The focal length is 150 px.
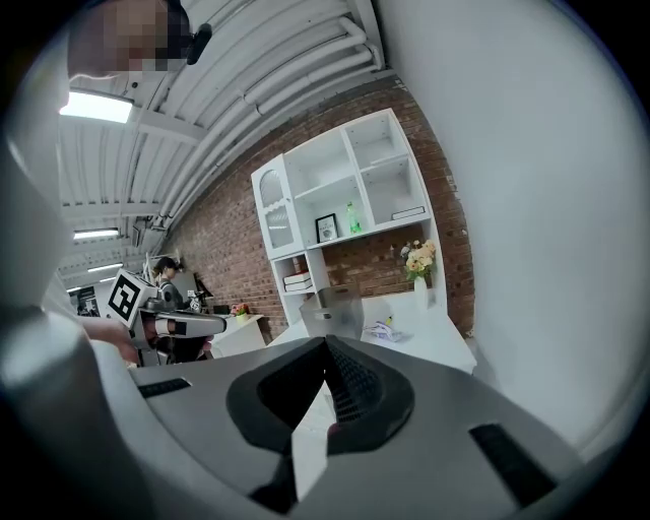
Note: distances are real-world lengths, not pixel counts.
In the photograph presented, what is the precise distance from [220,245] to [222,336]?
1137mm

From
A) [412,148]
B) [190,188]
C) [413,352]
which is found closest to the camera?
[413,352]

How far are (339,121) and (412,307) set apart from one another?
149.1 centimetres

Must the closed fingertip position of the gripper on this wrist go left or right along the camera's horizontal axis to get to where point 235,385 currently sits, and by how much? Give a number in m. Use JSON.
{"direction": "left", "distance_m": 0.027}

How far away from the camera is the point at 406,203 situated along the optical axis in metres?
0.867

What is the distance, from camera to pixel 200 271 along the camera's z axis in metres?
2.061

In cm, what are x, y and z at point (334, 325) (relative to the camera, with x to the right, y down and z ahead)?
(4.0, 26.9, 63.4)

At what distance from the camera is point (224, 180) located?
156.6 centimetres

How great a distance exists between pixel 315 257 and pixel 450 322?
0.841 metres

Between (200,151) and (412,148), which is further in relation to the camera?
(200,151)

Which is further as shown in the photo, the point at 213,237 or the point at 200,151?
the point at 213,237

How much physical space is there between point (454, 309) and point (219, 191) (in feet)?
8.755

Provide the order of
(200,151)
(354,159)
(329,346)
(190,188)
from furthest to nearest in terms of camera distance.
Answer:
(190,188), (200,151), (354,159), (329,346)

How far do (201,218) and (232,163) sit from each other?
967mm

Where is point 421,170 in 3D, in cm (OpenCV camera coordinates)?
(64.6, -62.2, 84.0)

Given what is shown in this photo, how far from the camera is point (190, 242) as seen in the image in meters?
2.098

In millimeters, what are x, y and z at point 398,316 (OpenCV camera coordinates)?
(425, 309, 819)

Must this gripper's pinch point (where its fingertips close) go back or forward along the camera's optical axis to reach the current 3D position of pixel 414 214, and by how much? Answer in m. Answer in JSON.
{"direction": "forward", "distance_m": 0.559}

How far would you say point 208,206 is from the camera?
1755 mm

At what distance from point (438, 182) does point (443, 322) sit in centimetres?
86.3

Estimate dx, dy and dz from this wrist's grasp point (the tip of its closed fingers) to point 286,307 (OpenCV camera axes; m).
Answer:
(-0.263, 0.258, 0.937)

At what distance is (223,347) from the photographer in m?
1.093

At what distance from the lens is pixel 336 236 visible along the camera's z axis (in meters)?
1.022

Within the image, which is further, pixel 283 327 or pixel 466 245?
pixel 283 327

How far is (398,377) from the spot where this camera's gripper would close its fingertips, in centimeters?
6.8

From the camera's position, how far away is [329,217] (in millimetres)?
1059

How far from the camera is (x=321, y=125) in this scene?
3.432 feet
